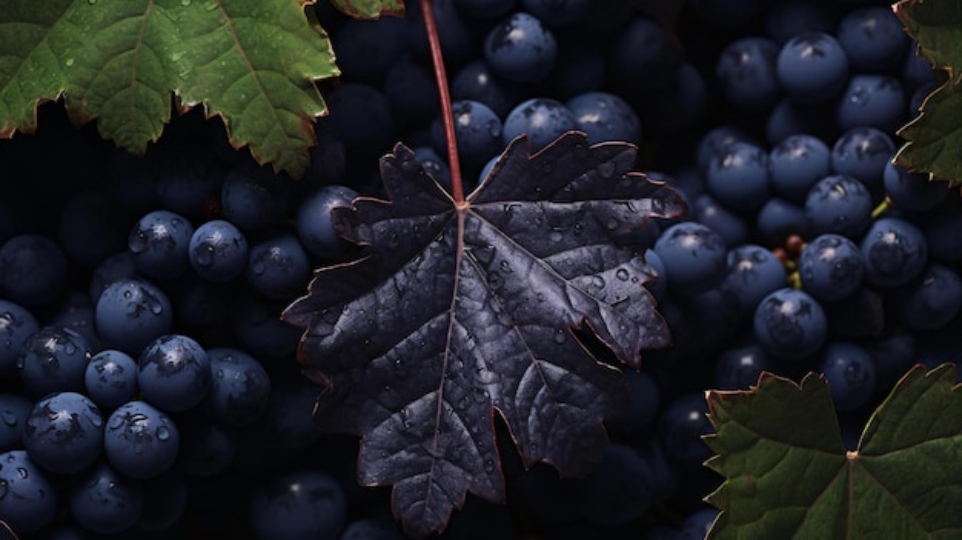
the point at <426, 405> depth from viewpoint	41.7 centimetres
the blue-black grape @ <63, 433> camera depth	39.8 centimetres
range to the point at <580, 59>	44.9 centimetres
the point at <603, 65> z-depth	45.3 centimetres
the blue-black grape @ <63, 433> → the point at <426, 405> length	7.2 centimetres
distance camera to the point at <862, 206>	44.1 centimetres
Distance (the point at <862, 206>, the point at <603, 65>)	6.4 centimetres
